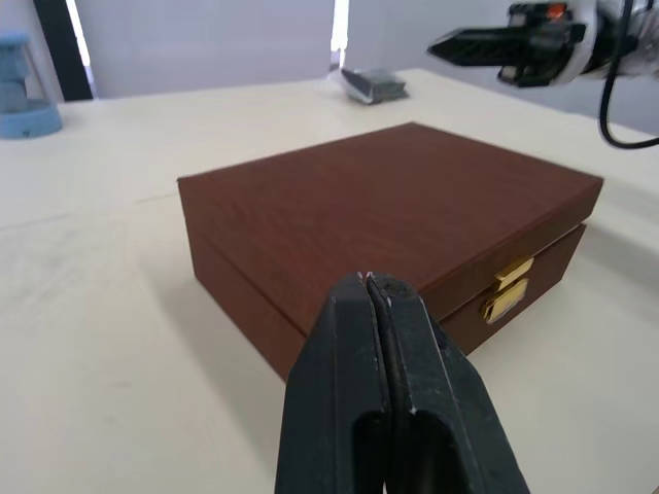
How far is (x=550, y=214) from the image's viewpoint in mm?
224

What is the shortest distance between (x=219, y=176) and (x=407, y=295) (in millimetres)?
203

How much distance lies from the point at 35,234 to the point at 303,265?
0.292m

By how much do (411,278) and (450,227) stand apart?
50 millimetres

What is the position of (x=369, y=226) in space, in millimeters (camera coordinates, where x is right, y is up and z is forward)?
(20, 8, 206)

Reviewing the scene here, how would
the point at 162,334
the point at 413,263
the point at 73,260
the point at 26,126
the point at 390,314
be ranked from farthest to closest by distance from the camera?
1. the point at 26,126
2. the point at 73,260
3. the point at 162,334
4. the point at 413,263
5. the point at 390,314

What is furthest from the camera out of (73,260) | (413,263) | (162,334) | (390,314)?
(73,260)

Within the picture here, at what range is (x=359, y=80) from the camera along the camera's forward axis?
26.91 inches

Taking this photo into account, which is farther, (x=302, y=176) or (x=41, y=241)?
(x=41, y=241)

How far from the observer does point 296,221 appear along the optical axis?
0.210m

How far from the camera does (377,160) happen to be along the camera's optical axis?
0.282m

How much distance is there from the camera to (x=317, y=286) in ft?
0.546

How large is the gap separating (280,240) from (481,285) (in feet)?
0.332

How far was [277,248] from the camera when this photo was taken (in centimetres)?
19.0

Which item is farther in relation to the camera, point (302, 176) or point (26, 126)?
point (26, 126)

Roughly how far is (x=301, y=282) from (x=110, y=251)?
231 millimetres

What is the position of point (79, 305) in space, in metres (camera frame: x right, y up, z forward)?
(-0.171, -0.043, 0.276)

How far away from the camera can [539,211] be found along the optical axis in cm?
22.3

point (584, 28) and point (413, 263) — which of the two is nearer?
point (413, 263)

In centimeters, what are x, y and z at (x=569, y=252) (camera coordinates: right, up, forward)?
(16.3, -0.7, 27.3)

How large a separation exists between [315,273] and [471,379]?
0.114 metres

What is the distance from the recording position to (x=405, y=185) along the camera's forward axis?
0.811ft

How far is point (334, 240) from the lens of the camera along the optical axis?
0.194 meters
